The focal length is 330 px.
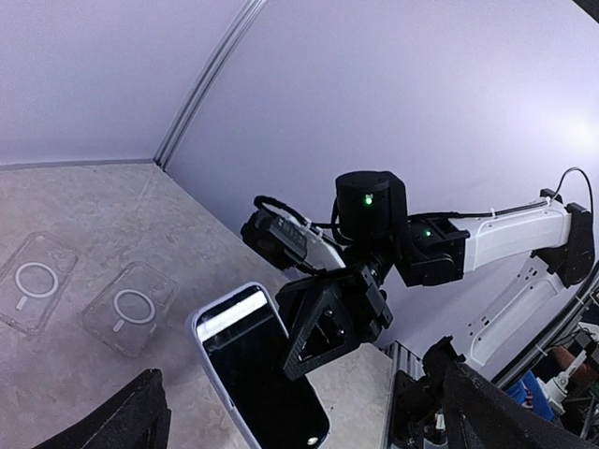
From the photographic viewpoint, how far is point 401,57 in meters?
0.611

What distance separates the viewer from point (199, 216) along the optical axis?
670mm

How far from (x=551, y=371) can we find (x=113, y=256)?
1527mm

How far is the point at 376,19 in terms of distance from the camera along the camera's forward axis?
0.607 metres

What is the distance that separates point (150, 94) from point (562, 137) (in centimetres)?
89.2

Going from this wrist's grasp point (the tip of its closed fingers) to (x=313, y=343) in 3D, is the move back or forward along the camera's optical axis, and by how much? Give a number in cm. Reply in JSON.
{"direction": "forward", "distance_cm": 16.6}

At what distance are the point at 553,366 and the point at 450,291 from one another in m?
0.891

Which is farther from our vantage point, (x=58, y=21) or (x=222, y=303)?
(x=58, y=21)

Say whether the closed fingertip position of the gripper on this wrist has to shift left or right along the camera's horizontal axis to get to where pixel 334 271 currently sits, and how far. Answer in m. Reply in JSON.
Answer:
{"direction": "right", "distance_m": 0.028}

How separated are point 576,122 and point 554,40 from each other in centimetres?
18.8

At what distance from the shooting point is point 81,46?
39.6cm

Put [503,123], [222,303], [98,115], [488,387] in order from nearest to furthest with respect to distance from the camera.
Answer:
[488,387] < [222,303] < [98,115] < [503,123]

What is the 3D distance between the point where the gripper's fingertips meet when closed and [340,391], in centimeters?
42.9

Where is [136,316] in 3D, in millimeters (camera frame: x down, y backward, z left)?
(111, -359, 200)

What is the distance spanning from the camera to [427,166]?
0.637m

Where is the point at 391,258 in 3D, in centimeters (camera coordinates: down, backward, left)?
(3.6, -34.6, -9.8)

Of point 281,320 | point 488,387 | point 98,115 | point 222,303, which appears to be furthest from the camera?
point 98,115

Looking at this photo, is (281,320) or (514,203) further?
(514,203)

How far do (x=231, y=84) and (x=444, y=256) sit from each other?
62.9 centimetres

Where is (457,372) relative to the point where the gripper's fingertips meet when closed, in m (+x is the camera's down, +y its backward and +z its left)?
(-0.005, 0.007, -0.047)

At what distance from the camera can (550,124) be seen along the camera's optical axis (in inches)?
21.19

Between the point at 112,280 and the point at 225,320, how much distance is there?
25.7 cm

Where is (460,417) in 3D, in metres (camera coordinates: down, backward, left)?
(0.058, -0.080, -0.048)

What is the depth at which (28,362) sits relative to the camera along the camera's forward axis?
8.52 inches

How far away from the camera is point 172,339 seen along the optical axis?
1.210ft

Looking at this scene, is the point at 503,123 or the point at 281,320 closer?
the point at 281,320

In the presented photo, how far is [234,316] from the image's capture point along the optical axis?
21.6 centimetres
